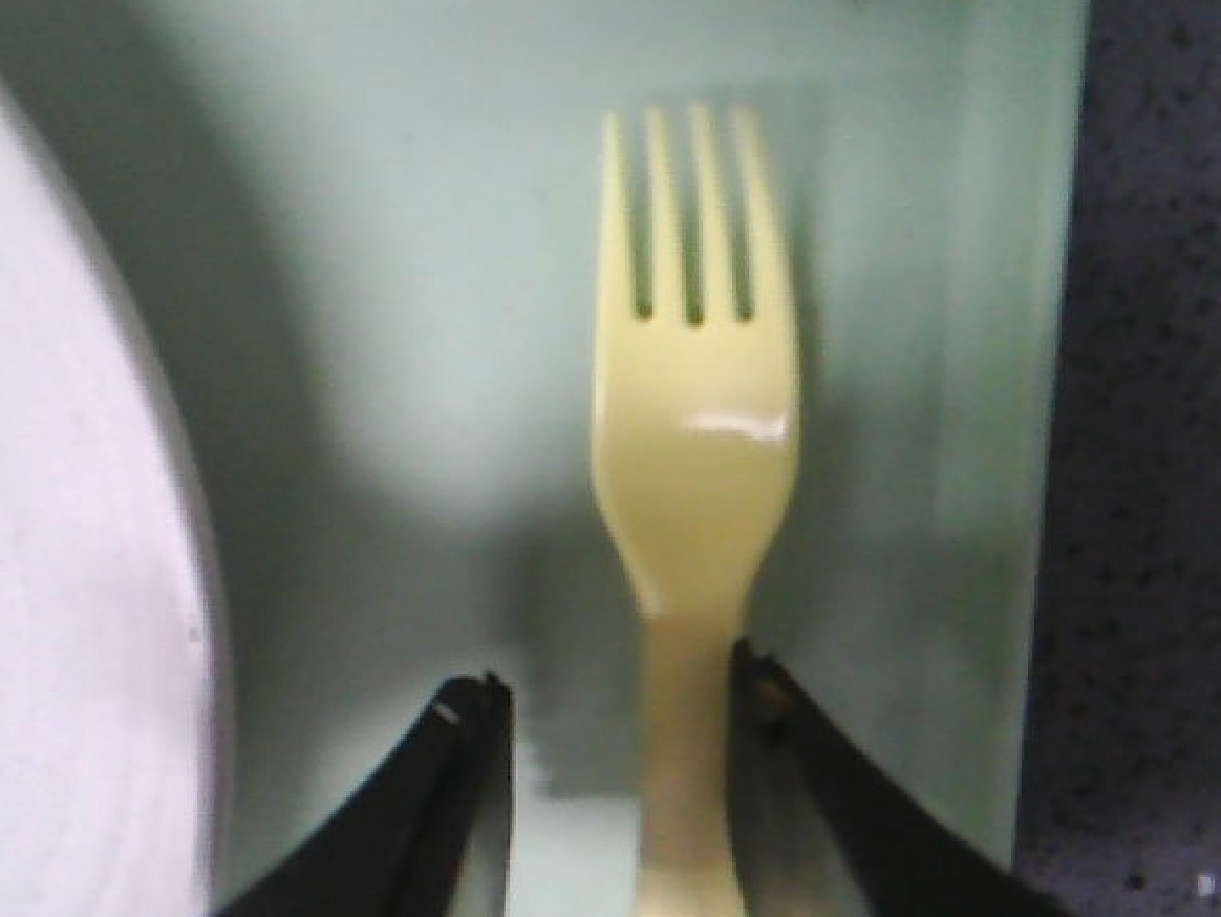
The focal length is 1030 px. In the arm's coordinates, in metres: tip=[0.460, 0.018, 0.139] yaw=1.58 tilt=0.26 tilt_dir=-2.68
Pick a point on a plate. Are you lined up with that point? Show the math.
Plate: pixel (78, 779)
Where the gripper would land: (632, 711)
Error right in the image ≈ -0.077 m
Error up in the image ≈ -0.013 m
Image right, in the arm's axes = (cos(yaw), sin(yaw)) = (cos(1.58), sin(1.58)) = (-0.009, 1.000)
Image up, in the arm's axes = (-sin(yaw), cos(yaw)) = (-1.000, -0.009)
Move = error right * image right + error up * image up = -0.077 * (-0.009, 1.000) + (-0.013) * (-1.000, -0.009) = (0.014, -0.077) m
Goal = tip + move = (0.460, 0.018) + (0.014, -0.077) = (0.474, -0.059) m
Length of the move = sqrt(0.014^2 + (-0.077)^2) = 0.078 m
Lined up (within 0.02 m)? 0.078 >= 0.02, so no
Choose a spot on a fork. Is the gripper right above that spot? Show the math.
Fork: pixel (693, 374)
Where the gripper would land: (632, 711)
Error right in the image ≈ 0.008 m
Error up in the image ≈ 0.041 m
Image right, in the arm's axes = (cos(yaw), sin(yaw)) = (cos(1.58), sin(1.58)) = (-0.009, 1.000)
Image up, in the arm's axes = (-sin(yaw), cos(yaw)) = (-1.000, -0.009)
Move = error right * image right + error up * image up = 0.008 * (-0.009, 1.000) + 0.041 * (-1.000, -0.009) = (-0.041, 0.008) m
Goal = tip + move = (0.460, 0.018) + (-0.041, 0.008) = (0.419, 0.026) m
Length of the move = sqrt((-0.041)^2 + 0.008^2) = 0.042 m
Lined up (within 0.02 m)? 0.042 >= 0.02, so no
